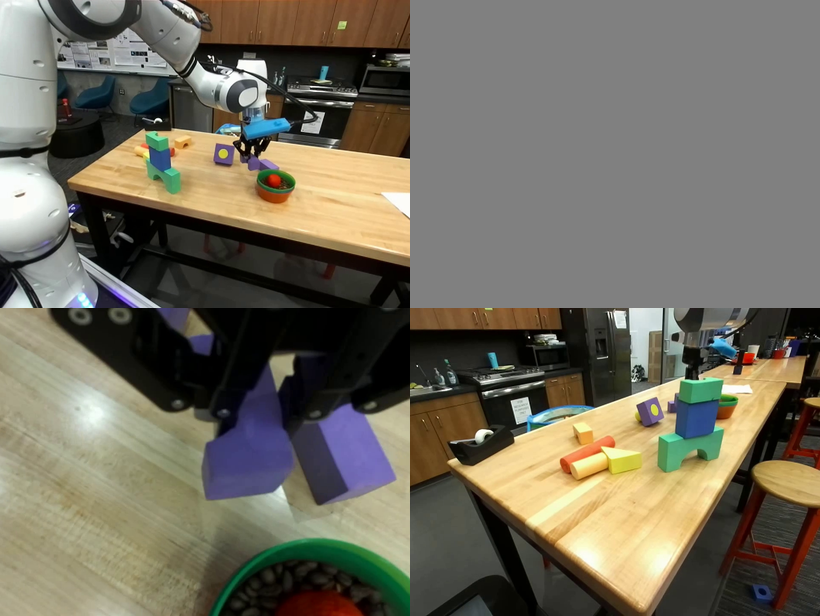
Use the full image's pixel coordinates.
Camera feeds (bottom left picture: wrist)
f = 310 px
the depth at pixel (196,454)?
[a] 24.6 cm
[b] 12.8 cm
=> [a]
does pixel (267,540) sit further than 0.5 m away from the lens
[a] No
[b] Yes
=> [a]
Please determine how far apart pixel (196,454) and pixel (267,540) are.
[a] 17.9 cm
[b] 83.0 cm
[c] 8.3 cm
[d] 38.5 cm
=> [c]
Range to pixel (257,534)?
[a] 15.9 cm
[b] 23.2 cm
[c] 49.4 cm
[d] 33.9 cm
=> [b]
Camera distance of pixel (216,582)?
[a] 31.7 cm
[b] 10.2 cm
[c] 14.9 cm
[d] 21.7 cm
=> [d]
